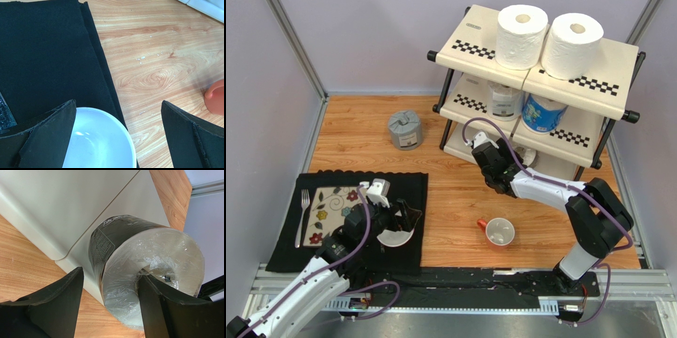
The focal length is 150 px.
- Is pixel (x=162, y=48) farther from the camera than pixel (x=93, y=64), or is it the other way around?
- Pixel (x=162, y=48), I'd say.
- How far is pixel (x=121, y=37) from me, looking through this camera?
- Roughly 10.8 inches.
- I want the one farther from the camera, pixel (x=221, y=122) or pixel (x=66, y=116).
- It would be pixel (x=221, y=122).
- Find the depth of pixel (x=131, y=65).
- I'd estimate 10.6 inches.
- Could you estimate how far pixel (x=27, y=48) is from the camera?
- The depth is 7.9 inches.
